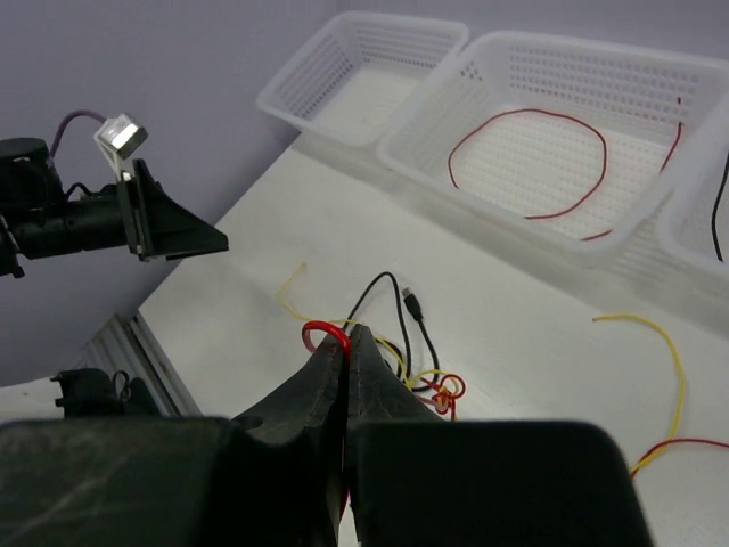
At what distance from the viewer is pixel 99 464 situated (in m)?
0.032

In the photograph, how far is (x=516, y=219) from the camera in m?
0.469

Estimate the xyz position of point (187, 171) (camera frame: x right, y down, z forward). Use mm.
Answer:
(-336, -198, 840)

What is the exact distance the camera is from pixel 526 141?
641 mm

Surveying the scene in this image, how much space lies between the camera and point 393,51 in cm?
83.8

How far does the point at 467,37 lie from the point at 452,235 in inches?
11.86

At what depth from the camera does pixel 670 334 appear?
1.455 feet

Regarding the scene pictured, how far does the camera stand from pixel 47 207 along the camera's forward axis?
17.63 inches

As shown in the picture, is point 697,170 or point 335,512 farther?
point 697,170

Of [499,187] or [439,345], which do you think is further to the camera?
[499,187]

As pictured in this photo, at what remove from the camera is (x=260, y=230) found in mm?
810

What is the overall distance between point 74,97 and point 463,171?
605 mm

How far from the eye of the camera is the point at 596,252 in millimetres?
413

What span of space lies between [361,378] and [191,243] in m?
0.426

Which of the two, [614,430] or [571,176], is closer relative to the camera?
[614,430]

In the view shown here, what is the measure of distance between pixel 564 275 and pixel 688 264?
0.153 m

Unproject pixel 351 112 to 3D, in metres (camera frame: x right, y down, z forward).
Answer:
(-0.029, -0.315, 0.860)

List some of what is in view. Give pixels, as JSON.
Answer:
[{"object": "knotted red cable", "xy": [332, 328]}]
